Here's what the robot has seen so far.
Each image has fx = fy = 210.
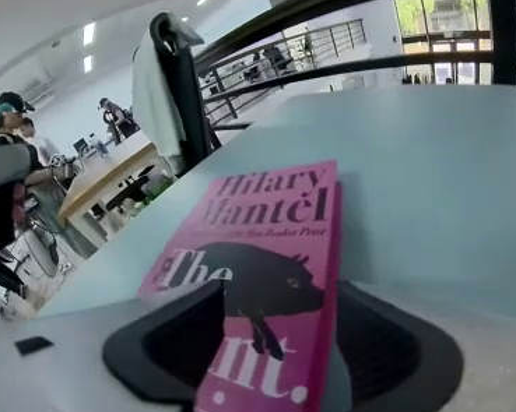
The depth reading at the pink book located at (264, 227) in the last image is 172 mm.
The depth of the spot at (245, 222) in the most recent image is 185 mm.
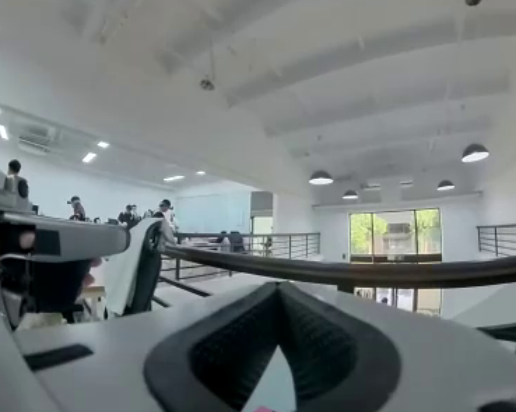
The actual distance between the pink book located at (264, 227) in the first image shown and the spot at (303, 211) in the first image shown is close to 34 mm.
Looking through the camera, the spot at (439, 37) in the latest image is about 1707 mm away.
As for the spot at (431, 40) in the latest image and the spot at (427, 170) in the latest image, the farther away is the spot at (427, 170) in the latest image.
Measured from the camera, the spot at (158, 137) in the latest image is 3099 mm away.
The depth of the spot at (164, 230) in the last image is 1084 mm.
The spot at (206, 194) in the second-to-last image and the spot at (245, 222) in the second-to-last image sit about 86 mm from each other.
